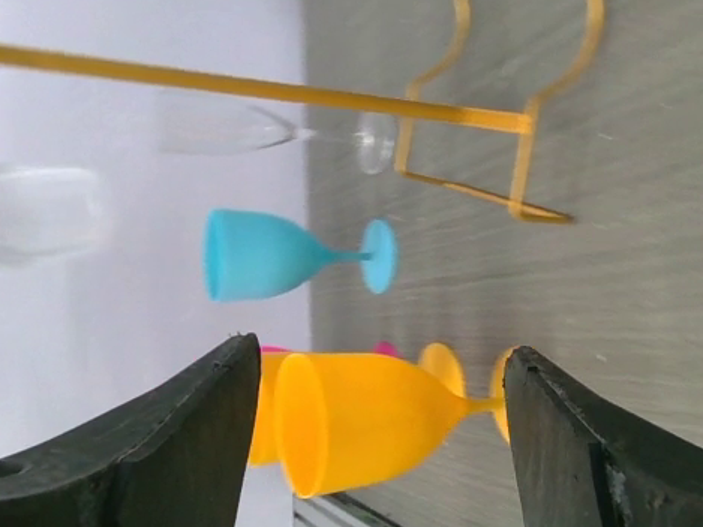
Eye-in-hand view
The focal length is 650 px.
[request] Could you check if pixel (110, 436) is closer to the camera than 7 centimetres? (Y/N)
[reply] N
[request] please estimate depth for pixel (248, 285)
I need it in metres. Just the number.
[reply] 0.572
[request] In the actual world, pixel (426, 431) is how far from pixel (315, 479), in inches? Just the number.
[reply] 2.8
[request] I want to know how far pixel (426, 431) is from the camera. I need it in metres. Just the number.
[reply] 0.379
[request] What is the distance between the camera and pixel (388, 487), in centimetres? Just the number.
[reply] 63.6
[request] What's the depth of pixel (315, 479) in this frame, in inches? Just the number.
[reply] 14.8
